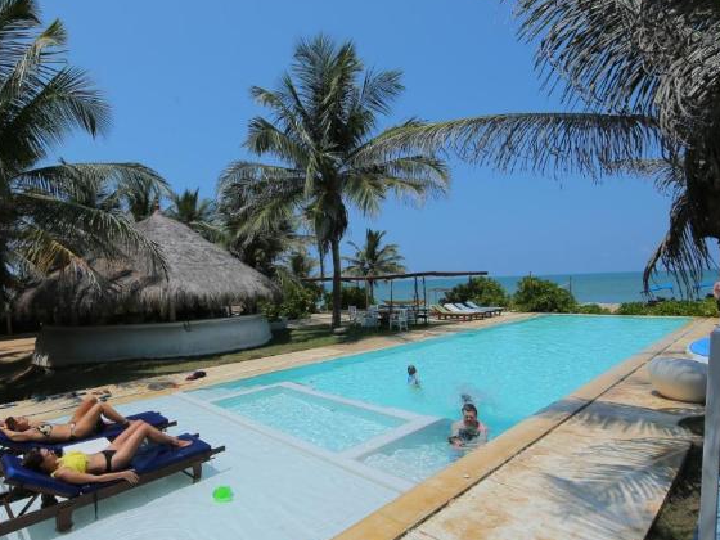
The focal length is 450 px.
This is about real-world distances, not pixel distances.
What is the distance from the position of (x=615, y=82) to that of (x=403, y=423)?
4518 mm

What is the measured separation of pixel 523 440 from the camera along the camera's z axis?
498cm

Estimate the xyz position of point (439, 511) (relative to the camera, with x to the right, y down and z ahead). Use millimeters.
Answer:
(557, 1859, 3464)

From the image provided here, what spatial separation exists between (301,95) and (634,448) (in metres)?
13.0

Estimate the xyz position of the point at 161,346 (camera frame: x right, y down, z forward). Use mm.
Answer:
(-5614, 2143, 11757)

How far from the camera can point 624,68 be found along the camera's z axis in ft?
14.5

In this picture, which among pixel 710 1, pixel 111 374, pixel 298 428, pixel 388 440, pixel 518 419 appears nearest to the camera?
pixel 710 1

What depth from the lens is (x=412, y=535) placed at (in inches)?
124

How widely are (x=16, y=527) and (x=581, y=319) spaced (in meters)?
19.3

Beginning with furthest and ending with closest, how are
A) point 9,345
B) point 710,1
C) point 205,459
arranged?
point 9,345 → point 205,459 → point 710,1

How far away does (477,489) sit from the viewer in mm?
3847

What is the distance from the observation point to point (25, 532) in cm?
322

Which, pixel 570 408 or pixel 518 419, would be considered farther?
pixel 518 419

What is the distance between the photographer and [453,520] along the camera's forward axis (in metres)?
3.34

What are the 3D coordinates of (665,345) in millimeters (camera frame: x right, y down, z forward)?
(7095, 1883, 11883)

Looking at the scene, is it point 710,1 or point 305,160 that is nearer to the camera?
point 710,1

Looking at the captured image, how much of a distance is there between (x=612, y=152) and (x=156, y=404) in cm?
714

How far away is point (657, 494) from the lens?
381cm

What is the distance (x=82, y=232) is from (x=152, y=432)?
5.97m

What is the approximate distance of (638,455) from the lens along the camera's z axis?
462 centimetres

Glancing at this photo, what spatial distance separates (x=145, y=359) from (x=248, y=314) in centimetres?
359

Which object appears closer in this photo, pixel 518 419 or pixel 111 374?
pixel 518 419

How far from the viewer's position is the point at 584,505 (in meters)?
3.59
